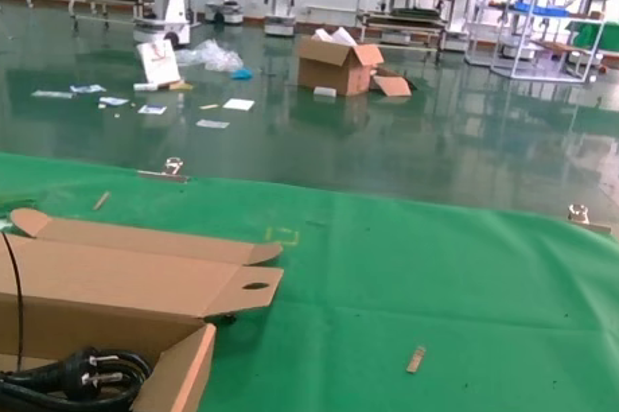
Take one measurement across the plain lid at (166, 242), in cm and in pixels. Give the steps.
True size ≈ 29.2 cm
Edges: (13, 220), (275, 258)
Apparent size = √((275 - 13)² + (258 - 220)²) = 265 px
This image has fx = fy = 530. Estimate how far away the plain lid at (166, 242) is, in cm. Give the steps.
Depth = focal length × true size / apparent size = 530 × 29.2 / 265 = 58.4 cm
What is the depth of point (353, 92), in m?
4.304
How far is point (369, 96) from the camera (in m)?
4.353
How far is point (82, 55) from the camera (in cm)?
469.3
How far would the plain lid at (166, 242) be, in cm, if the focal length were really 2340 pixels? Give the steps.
Depth = focal length × true size / apparent size = 2340 × 29.2 / 265 = 257.8 cm
